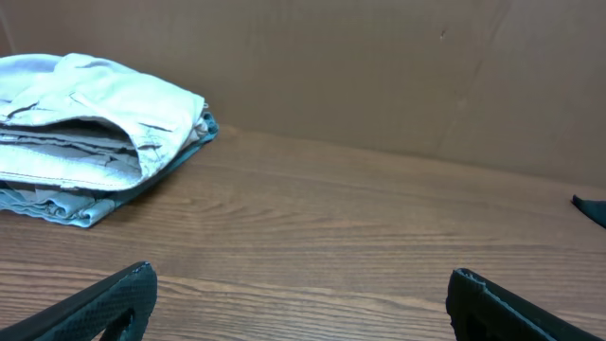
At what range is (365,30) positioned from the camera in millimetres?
525

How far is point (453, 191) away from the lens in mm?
563

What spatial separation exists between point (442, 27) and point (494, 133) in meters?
0.272

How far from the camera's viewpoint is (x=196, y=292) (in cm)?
27.8

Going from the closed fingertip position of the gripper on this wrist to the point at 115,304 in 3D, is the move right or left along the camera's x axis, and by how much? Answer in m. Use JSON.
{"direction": "left", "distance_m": 0.046}

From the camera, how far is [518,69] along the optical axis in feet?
1.927

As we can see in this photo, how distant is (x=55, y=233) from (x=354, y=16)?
0.506 meters

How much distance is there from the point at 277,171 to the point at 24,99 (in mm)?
319

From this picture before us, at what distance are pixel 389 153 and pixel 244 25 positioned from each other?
376 millimetres

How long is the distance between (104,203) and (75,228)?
3.6cm

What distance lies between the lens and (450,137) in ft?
2.165

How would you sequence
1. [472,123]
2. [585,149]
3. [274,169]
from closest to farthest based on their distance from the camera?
1. [274,169]
2. [472,123]
3. [585,149]

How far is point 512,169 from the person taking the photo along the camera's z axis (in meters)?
0.717

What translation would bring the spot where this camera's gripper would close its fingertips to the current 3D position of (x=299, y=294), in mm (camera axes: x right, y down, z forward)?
(-3, 86, 204)

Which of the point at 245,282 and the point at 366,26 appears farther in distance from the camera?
the point at 366,26

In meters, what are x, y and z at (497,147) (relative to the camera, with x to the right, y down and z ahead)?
(0.432, -0.054, 0.681)

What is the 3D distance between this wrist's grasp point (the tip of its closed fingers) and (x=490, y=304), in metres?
0.051

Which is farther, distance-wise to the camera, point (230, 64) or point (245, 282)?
point (230, 64)

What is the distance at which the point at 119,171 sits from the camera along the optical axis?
32.2cm

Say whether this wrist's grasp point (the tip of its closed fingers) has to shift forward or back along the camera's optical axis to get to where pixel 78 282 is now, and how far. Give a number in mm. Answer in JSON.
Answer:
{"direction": "forward", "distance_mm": 167}

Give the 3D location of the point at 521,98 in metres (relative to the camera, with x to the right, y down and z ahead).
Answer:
(0.443, -0.149, 0.621)

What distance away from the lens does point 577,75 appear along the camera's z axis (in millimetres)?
603

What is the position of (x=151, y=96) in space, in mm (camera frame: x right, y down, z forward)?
(-218, -108, 439)

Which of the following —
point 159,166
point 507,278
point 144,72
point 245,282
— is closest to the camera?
point 245,282

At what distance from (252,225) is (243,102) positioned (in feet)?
0.963

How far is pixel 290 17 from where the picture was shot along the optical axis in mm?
506

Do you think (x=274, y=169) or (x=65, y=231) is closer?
(x=65, y=231)
